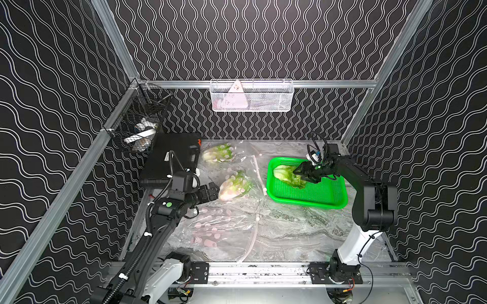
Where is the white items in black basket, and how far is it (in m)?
(142, 137), 0.737 m
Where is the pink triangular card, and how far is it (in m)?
(231, 101), 0.893 m
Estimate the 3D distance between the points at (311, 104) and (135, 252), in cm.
103.9
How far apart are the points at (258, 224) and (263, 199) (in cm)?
13.6
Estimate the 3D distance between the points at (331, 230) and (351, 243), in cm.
28.2
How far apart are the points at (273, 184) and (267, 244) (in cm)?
31.1
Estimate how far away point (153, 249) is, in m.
0.457
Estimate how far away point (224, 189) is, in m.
0.920
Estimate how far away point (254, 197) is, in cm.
90.8
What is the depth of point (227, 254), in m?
0.808
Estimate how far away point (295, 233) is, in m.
0.868
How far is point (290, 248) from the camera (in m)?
0.825
